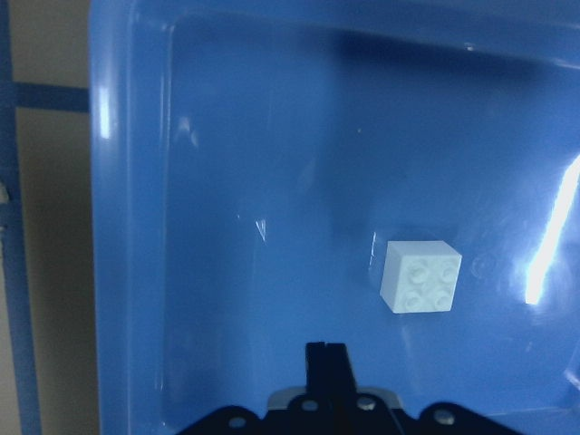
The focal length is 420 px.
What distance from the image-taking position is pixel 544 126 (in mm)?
215

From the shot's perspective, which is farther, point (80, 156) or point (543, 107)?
point (543, 107)

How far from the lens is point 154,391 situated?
217mm

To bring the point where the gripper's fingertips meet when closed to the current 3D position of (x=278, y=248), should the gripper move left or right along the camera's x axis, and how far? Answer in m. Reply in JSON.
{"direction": "left", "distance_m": 0.019}

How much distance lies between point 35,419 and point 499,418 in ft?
0.917

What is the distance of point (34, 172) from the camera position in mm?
182

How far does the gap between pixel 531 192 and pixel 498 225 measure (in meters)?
0.024

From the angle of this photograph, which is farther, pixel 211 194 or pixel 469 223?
pixel 469 223

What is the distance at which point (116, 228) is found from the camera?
0.541 feet

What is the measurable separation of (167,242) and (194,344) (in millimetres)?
59

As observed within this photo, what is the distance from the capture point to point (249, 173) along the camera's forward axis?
0.643 ft

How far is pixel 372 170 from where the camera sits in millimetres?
206

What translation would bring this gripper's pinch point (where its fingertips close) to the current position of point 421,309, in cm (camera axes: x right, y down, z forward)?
(5.3, -1.2, 5.2)

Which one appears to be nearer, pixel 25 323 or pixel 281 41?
pixel 281 41

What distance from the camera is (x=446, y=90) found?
199 millimetres

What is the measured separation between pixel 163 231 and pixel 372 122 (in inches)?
4.33

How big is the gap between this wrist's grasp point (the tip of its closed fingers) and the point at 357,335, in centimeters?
8.1

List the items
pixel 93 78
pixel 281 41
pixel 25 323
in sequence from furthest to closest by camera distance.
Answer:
pixel 25 323
pixel 281 41
pixel 93 78

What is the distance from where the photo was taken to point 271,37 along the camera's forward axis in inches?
7.03

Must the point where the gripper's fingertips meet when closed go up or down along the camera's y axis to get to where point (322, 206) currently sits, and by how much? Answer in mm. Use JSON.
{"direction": "up", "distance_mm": 64}

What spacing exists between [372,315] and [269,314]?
0.058m

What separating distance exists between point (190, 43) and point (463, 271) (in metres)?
0.182

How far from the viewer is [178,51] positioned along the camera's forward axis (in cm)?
17.4

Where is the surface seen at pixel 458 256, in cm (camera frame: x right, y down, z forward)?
(8.2, 1.9, 20.7)

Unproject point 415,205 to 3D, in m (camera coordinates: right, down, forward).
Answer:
(0.063, -0.007, 0.217)

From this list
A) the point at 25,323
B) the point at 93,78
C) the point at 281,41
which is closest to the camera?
the point at 93,78

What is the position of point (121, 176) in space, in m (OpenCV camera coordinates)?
(-0.065, -0.016, 0.159)
